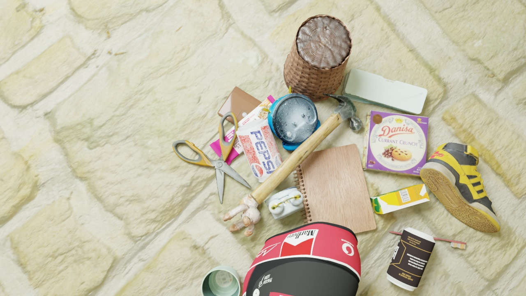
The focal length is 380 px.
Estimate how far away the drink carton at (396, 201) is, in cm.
89.6
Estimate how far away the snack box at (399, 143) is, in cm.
92.3
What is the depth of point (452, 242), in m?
0.898
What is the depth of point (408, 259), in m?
0.828
